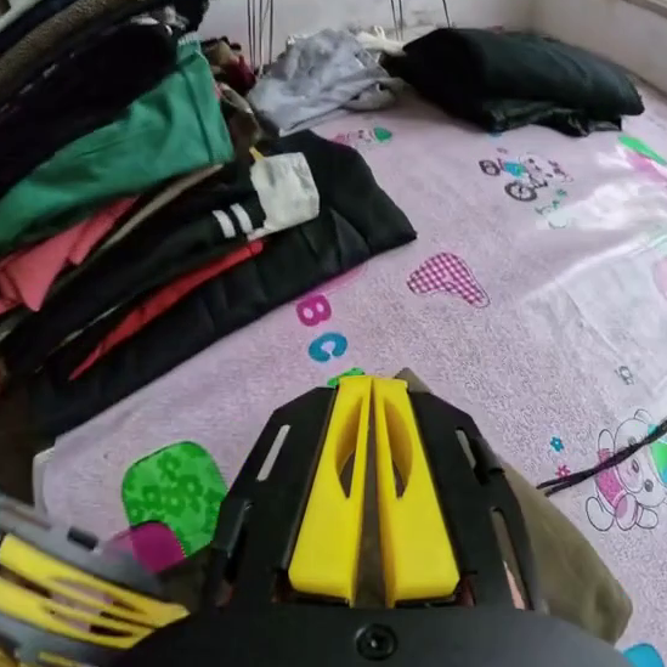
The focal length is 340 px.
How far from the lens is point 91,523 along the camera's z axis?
1.108 ft

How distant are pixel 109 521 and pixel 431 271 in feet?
1.812

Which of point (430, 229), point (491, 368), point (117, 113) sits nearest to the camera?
point (117, 113)

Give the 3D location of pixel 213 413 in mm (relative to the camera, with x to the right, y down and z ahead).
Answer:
(-147, 94, 392)

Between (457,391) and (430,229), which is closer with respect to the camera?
(457,391)

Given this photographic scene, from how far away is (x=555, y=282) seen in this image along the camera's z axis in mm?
433

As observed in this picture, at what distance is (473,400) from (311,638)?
36.3cm

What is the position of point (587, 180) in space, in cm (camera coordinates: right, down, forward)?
(53.1, -35.0, 56.7)

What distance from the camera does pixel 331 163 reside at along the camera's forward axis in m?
0.554

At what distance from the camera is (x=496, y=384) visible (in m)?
0.367

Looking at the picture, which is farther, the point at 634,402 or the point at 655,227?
the point at 655,227

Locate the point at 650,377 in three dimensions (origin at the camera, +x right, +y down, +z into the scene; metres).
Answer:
(0.431, 0.046, 0.333)

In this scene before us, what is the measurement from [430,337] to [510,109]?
665mm

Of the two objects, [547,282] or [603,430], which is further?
[547,282]

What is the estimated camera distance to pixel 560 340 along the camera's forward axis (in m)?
0.384

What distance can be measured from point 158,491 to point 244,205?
0.367m

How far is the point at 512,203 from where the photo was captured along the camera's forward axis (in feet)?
1.769

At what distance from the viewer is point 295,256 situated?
476 millimetres

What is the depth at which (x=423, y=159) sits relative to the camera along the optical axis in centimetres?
63.9

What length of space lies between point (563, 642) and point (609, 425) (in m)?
0.411

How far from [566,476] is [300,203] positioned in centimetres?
48.1

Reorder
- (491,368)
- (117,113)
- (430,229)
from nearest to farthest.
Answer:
(117,113) < (491,368) < (430,229)

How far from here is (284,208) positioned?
1.495 ft
